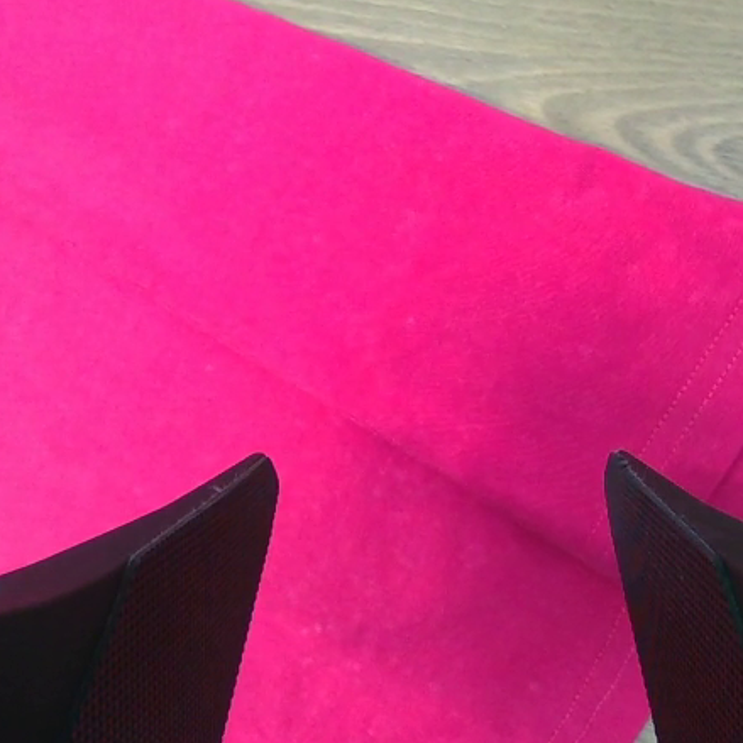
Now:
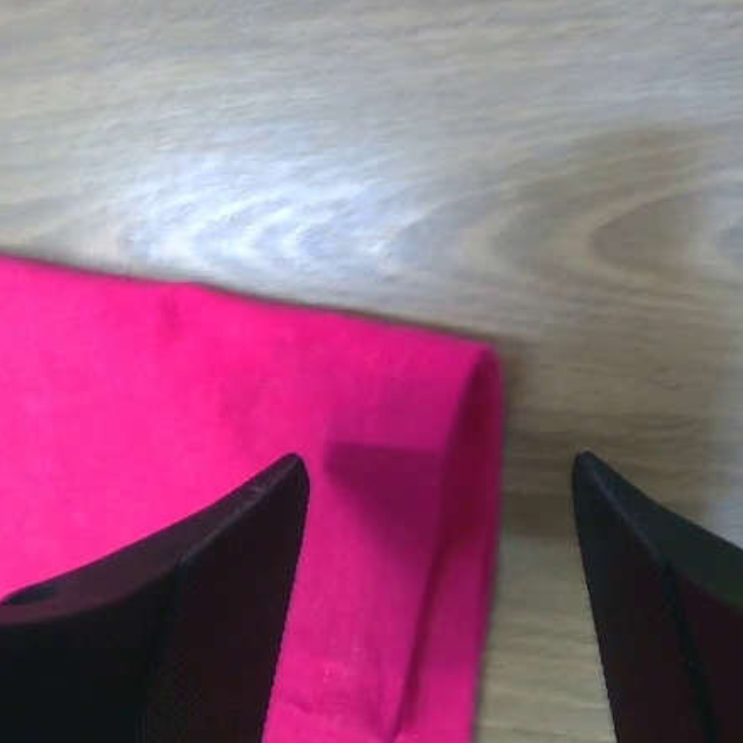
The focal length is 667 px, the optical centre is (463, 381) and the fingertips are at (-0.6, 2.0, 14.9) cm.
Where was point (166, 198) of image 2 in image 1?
[607, 81]
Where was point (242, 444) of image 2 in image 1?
[607, 293]
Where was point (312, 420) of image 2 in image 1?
[678, 285]
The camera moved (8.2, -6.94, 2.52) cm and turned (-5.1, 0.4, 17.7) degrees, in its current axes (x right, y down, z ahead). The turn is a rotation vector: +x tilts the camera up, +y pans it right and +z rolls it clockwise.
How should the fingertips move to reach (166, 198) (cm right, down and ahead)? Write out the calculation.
Match in image 1: (607, 81)
Lens distortion: small
Corrected for the turn = (607, 81) rotated by (5.1, -0.4, -17.7) degrees = (497, -23)
Parallax in x = 497 − 166 = 331 px
Pixels from centre = 497 − 463 = 34 px
Depth = (focal length × move right − pixels from centre × move ahead) / parallax = (667 × 8.2 − 34 × 2.52) / 331 = (5469.4 − 85.68) / 331 = 5383.72 / 331 = 16.3 cm
Right of the camera = (x − centre x) × depth / focal length = (166 − 463) × 16.3 / 667 = -7.3 cm
Down from the camera = (y − centre y) × depth / focal length = (198 − 381) × 16.3 / 667 = -4.5 cm
Offset = (right, down, depth) − fingertips = (-7.3, -4.5, 16.3) − (-0.6, 2.0, 14.9) = (-6.7, -6.5, 1.4) cm
Between the fingers? no
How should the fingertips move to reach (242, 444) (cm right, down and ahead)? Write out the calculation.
Match in image 1: (607, 293)
Lens distortion: small
Corrected for the turn = (607, 293) rotated by (5.1, -0.4, -17.7) degrees = (562, 193)
Parallax in x = 562 − 242 = 320 px
Pixels from centre = 562 − 463 = 99 px
Depth = (focal length × move right − pixels from centre × move ahead) / parallax = (667 × 8.2 − 99 × 2.52) / 320 = (5469.4 − 249.48) / 320 = 5219.92 / 320 = 16.3 cm
Right of the camera = (x − centre x) × depth / focal length = (242 − 463) × 16.3 / 667 = -5.4 cm
Down from the camera = (y − centre y) × depth / focal length = (444 − 381) × 16.3 / 667 = 1.5 cm
Offset = (right, down, depth) − fingertips = (-5.4, 1.5, 16.3) − (-0.6, 2.0, 14.9) = (-4.8, -0.5, 1.4) cm
Between the fingers? maybe
